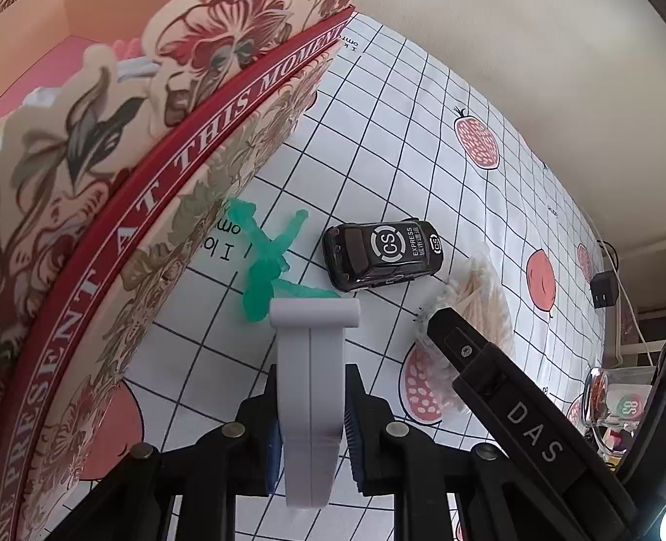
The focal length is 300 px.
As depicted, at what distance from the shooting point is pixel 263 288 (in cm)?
13.4

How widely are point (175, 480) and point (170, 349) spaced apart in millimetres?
70

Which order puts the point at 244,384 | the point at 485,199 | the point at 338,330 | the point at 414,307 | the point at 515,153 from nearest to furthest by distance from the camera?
the point at 338,330, the point at 244,384, the point at 414,307, the point at 485,199, the point at 515,153

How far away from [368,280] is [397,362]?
0.053 metres

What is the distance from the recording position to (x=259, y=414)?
81 millimetres

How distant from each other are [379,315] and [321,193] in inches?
2.90

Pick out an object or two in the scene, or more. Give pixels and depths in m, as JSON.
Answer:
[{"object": "black toy car", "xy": [383, 254], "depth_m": 0.133}, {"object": "floral gift box", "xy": [68, 254], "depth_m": 0.035}]

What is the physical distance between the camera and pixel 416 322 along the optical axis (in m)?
0.168

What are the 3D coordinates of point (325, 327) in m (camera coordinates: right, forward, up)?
(-0.002, 0.076, -0.015)

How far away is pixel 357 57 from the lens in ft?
0.686

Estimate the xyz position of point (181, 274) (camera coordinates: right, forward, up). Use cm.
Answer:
(-6.6, 11.9, -0.1)

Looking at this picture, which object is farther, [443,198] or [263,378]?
[443,198]

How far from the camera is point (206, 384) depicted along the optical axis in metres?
0.117

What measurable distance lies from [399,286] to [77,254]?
0.509 ft

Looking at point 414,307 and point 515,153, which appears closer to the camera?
point 414,307

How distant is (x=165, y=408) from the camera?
107mm

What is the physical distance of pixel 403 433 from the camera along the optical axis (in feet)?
0.238

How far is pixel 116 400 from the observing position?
9.8 centimetres
